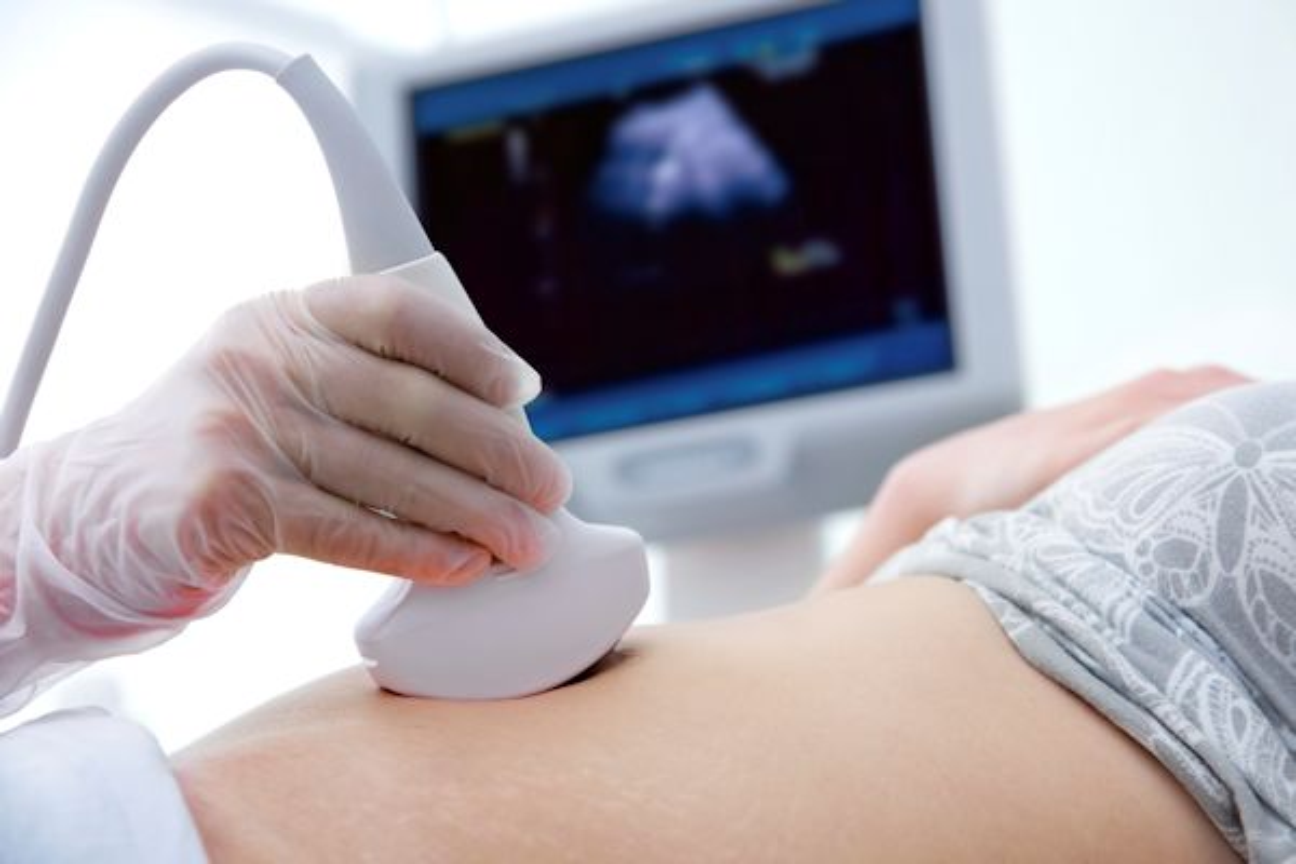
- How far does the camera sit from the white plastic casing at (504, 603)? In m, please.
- About 0.523 meters from the camera.
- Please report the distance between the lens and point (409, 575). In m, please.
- About 0.522 meters.
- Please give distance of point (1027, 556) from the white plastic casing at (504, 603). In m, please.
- I get 0.144 meters.
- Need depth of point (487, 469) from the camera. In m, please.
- I'd say 0.528 meters.
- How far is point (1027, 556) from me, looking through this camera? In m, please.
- Estimated at 0.576 meters.
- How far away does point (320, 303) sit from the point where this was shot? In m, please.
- Somewhere near 0.530 meters.
